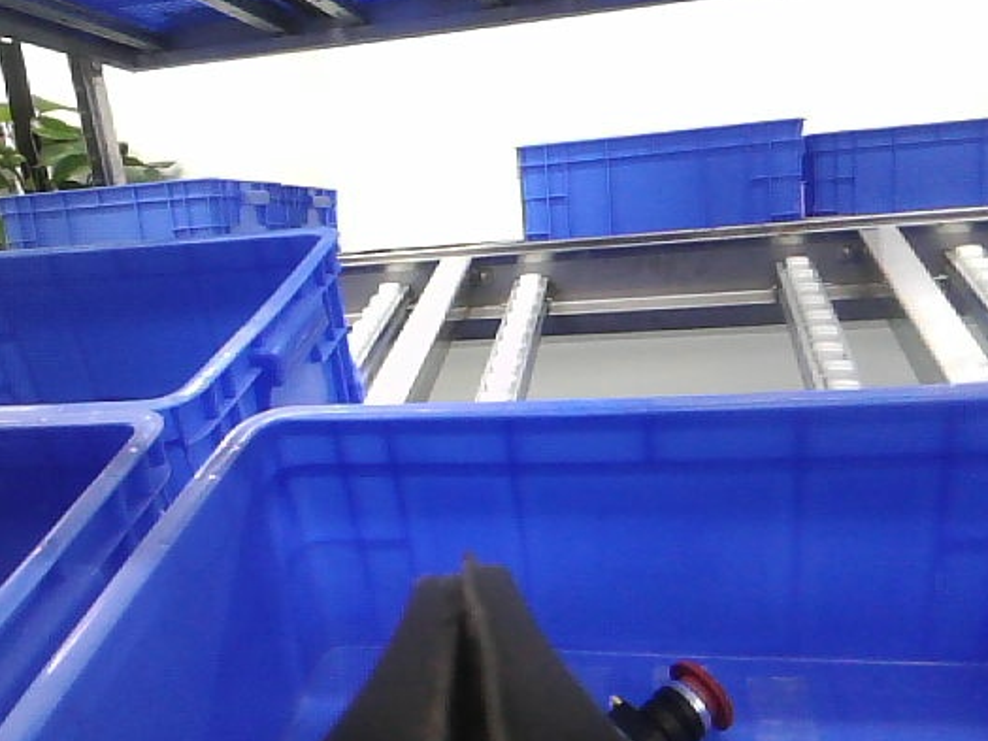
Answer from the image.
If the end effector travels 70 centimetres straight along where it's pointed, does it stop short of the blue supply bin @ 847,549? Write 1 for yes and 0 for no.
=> 0
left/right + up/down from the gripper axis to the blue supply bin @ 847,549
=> Right by 196 millimetres; down by 169 millimetres.
